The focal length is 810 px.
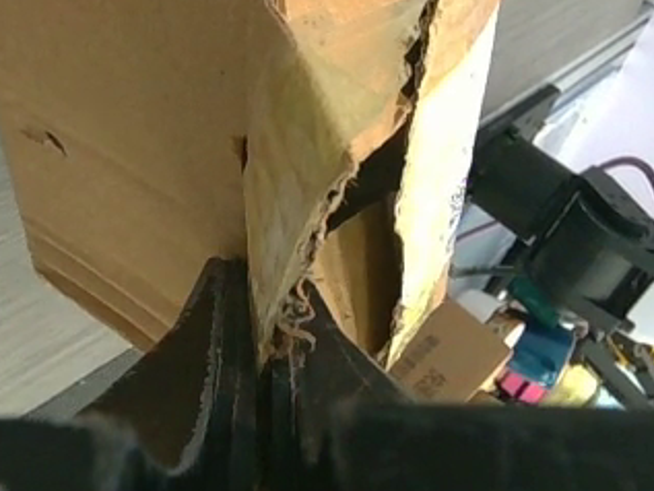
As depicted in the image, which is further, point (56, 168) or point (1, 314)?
point (1, 314)

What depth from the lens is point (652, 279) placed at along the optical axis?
0.55m

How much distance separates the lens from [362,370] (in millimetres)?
91

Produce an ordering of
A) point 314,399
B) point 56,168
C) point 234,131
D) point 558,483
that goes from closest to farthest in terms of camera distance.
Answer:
point 558,483, point 314,399, point 234,131, point 56,168

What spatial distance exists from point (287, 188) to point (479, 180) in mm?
515

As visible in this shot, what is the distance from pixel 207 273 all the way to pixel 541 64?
537 mm

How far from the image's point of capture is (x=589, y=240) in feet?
1.82

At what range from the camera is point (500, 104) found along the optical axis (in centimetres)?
59.0

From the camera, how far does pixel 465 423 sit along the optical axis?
0.114 ft

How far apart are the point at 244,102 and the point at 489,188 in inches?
19.58

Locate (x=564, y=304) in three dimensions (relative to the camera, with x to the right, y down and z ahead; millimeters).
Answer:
(164, 40, 581)

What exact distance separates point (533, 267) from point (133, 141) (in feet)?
1.59

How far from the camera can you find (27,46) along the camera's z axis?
0.499 feet

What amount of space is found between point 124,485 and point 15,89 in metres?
0.15

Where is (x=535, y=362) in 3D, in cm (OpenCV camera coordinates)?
(25.6, 14.2, 103.7)

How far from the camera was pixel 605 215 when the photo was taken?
0.56 m

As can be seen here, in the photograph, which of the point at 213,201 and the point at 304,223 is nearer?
the point at 304,223

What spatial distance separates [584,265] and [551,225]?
1.48 inches

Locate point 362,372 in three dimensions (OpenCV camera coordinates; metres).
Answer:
(0.004, 0.014, 0.090)

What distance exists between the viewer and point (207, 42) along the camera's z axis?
0.12 m

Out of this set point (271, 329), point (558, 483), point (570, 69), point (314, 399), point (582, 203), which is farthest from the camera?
point (570, 69)

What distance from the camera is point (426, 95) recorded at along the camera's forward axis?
0.15 metres
